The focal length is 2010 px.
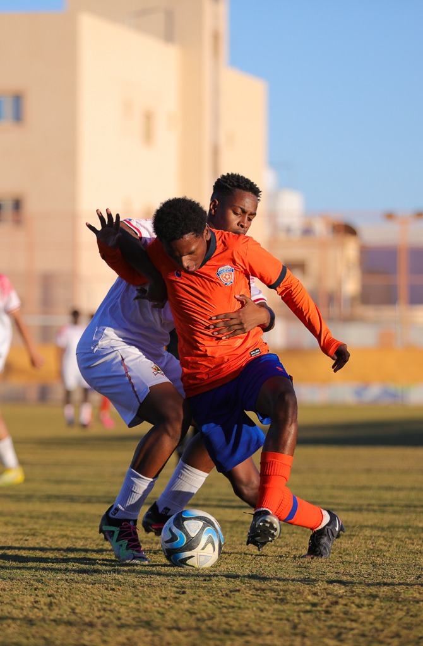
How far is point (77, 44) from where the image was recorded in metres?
66.9

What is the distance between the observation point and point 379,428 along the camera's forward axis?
3666cm

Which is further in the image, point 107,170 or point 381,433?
point 107,170

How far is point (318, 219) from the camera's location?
5475 centimetres

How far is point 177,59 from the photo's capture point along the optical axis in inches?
3034

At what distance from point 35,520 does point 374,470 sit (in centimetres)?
839

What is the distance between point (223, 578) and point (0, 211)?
59.6 m

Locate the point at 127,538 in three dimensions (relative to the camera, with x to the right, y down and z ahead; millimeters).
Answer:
(-408, 1053, 9805)

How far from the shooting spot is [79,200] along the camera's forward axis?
67125 mm

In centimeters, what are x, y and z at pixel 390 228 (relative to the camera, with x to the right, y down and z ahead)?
(499, -263, 5597)

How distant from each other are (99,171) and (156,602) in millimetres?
61843

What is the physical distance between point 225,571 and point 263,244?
5023cm

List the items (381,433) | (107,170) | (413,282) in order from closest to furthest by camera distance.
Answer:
(381,433)
(413,282)
(107,170)

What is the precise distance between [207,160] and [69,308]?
20516mm

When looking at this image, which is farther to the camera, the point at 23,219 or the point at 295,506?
the point at 23,219

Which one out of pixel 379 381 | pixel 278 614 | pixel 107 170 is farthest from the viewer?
pixel 107 170

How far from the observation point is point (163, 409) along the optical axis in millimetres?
9633

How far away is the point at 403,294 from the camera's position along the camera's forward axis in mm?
55969

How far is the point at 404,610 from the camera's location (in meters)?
7.27

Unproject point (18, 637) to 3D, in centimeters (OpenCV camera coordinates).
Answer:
(-63, 103, 659)

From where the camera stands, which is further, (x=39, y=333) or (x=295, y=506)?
(x=39, y=333)

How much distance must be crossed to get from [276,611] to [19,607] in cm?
98

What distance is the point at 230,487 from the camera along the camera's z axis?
59.6 feet
